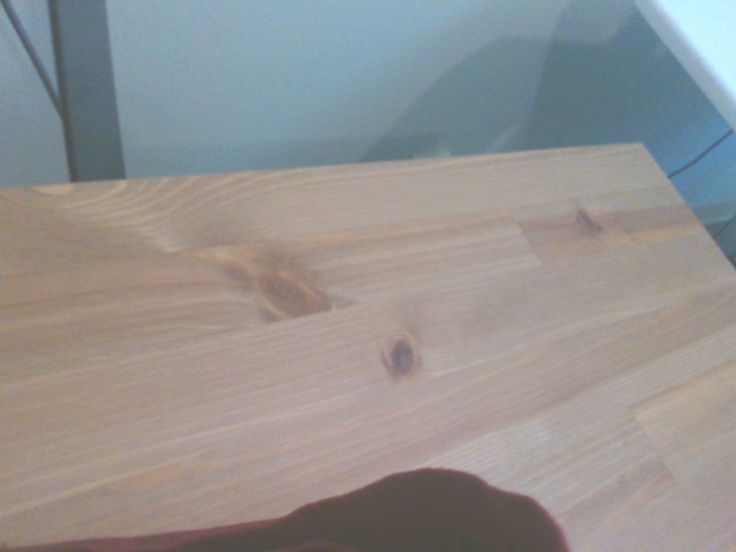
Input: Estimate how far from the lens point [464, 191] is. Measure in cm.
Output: Along the camera's viewing axis, point [464, 191] is 42.5 centimeters out.
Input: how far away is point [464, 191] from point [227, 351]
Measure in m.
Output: The 3D distance between point [227, 351] and point [464, 191] comes to 0.195 meters.
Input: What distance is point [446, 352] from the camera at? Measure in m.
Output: Point [446, 352] has a depth from the camera of 0.347 meters.
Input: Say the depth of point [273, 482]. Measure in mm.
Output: The camera sees point [273, 482] at a depth of 274 millimeters.
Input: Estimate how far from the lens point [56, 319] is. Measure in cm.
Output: The camera sees point [56, 319] at a depth of 27.3 centimeters.
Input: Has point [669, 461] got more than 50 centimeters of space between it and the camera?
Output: no
